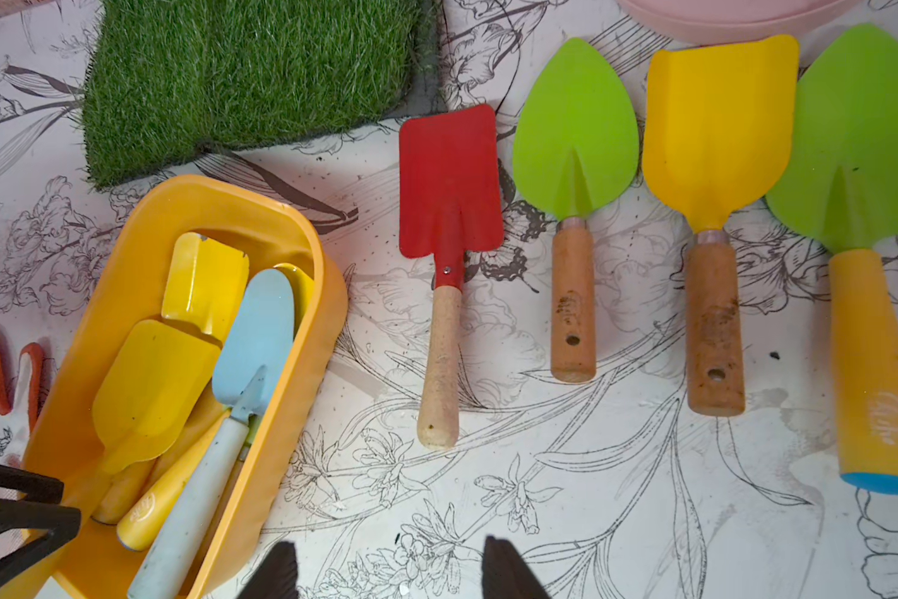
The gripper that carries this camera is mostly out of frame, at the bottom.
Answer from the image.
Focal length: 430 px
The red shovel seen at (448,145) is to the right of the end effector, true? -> yes
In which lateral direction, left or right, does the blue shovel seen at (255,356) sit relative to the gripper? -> Going by the photo, left.
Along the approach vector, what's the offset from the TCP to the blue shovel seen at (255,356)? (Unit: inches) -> 7 in or so.
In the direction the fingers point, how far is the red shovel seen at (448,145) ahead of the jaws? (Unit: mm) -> 237 mm in the pointing direction.
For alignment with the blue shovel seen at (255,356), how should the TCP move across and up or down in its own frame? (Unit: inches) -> You'd move 4 in to the left and 2 in down.
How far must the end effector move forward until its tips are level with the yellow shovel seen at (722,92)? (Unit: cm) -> I'd say 20 cm.
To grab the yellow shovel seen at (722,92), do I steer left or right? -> Right!
